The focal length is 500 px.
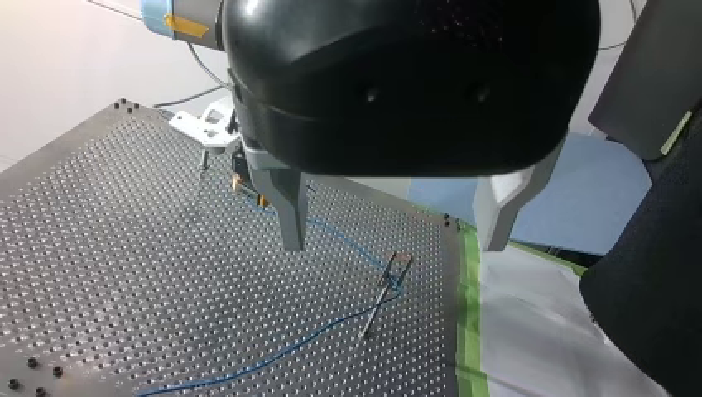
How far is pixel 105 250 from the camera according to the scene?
749 millimetres

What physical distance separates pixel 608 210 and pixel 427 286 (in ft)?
2.074

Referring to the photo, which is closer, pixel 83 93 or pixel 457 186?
pixel 457 186

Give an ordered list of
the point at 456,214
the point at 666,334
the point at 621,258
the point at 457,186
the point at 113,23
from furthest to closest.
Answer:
the point at 113,23
the point at 457,186
the point at 456,214
the point at 621,258
the point at 666,334

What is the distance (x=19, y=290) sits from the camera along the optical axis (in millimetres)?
647

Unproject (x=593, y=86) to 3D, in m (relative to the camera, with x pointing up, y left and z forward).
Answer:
(0.399, -0.741, 1.582)

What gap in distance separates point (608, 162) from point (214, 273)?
116.1 cm

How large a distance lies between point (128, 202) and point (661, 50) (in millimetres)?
1375

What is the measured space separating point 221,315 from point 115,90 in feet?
3.910

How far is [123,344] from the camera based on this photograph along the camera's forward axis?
2.076 ft

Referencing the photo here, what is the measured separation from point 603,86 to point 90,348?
5.130 ft

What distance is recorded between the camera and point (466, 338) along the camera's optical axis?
0.850 metres

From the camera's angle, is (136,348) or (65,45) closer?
(136,348)

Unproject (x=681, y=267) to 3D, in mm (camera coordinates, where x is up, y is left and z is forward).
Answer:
(-94, -578, 898)

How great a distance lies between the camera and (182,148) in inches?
41.18

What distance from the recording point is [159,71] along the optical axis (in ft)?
5.116

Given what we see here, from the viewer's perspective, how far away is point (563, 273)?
1147 mm

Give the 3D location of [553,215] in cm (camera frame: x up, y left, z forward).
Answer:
(-0.4, -48.8, 124.7)

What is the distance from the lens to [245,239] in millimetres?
873

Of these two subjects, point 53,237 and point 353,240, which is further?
point 353,240

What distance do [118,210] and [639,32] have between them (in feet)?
4.670

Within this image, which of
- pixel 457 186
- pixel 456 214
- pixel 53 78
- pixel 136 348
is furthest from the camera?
pixel 53 78

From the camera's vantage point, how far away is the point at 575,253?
122.0 centimetres
